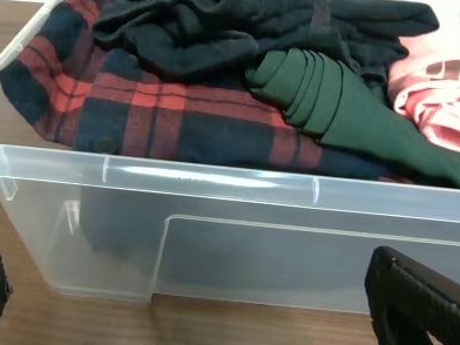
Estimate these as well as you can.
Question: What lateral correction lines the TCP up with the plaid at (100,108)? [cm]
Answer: Maybe 4.0 cm left.

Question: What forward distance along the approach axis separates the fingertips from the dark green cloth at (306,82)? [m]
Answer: 0.130 m in the pointing direction.

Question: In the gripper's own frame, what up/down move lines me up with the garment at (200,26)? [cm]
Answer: The gripper's vertical error to the garment at (200,26), expressed in its own frame, is 3.5 cm up.

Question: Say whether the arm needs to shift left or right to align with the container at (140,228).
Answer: Left, as far as I can tell.

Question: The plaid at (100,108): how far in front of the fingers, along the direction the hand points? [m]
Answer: About 0.116 m along the axis.

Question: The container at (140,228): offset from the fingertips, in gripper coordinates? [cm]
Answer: Shift 1.7 cm left, 4.9 cm down and 7.5 cm forward.

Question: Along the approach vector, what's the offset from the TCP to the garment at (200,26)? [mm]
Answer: Roughly 138 mm.

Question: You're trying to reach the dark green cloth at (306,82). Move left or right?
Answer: Should be right.

